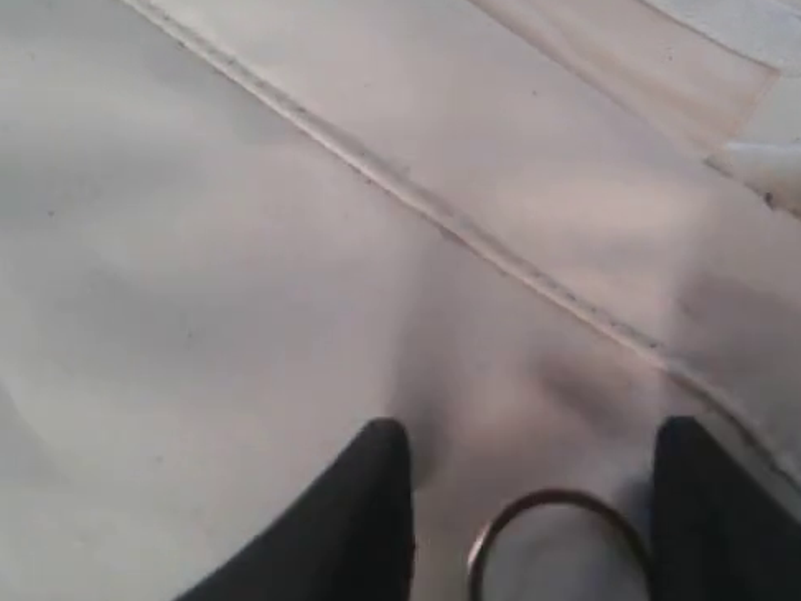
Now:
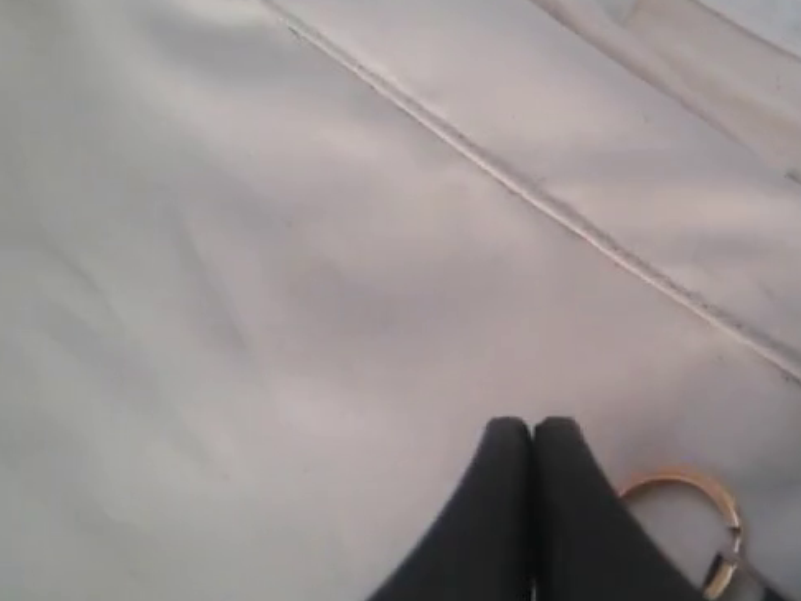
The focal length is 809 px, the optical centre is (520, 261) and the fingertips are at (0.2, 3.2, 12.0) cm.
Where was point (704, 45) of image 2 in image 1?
[590, 11]
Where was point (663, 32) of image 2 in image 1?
out of view
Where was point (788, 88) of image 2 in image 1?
[680, 60]
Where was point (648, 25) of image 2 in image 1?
out of view
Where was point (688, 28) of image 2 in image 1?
out of view
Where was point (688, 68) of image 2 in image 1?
[572, 36]
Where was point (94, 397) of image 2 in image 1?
out of view
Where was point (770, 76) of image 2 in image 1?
[661, 47]
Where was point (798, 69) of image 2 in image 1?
[690, 39]
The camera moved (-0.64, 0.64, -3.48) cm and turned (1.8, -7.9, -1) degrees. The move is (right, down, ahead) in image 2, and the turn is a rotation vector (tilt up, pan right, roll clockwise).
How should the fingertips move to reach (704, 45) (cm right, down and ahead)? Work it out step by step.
Same point in image 1: (590, 11)
Lens distortion: small
Without the rotation = (590, 11) rotated by (-1.8, 7.9, 1) degrees = (708, 36)
Parallax in y = 36 - 45 = -9 px, too small to triangulate
Depth by eye ≈ 30.9 cm
Right of the camera = (x - centre x) * depth / focal length = (704 - 520) * 30.9 / 809 = 7.0 cm
Down from the camera = (y - centre y) * depth / focal length = (45 - 261) * 30.9 / 809 = -8.3 cm
From the fingertips = (right, down, depth) - fingertips = (7.0, -8.3, 30.9) - (0.2, 3.2, 12.0) = (6.8, -11.5, 18.9) cm
Between the fingers? no
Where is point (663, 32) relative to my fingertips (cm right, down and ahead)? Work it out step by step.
Same point in image 1: out of view, so can't triangulate
Depth by eye ≈ 31.0 cm
Right of the camera = (x - centre x) * depth / focal length = (663 - 520) * 31.0 / 809 = 5.5 cm
Down from the camera = (y - centre y) * depth / focal length = (32 - 261) * 31.0 / 809 = -8.8 cm
From the fingertips = (right, down, depth) - fingertips = (5.5, -8.8, 31.0) - (0.2, 3.2, 12.0) = (5.3, -12.0, 19.0) cm
Between the fingers? no
